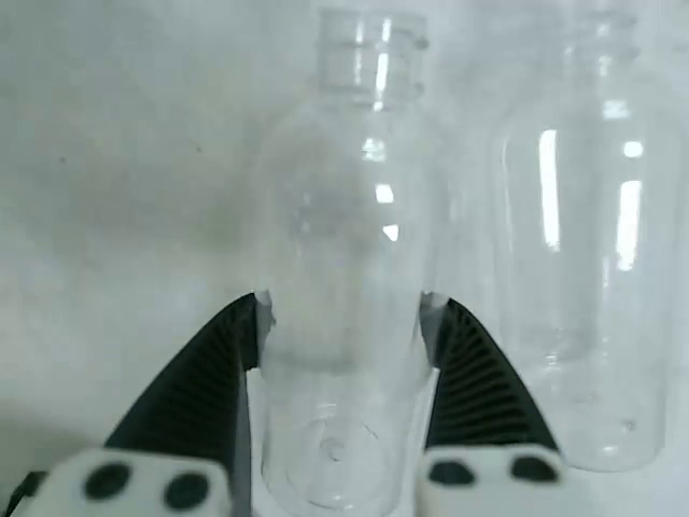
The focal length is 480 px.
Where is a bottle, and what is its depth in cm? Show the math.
Location: (334, 252)
Opposite edges: (259, 262), (434, 262)
Size in pixels = 434 - 259 = 175 px
Real size ≈ 5.0 cm
Depth = focal length * real size / size in pixels = 480 * 5.0 / 175 = 13.7 cm
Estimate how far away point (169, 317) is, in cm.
14.7
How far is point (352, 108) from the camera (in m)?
0.125
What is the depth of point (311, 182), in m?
0.131
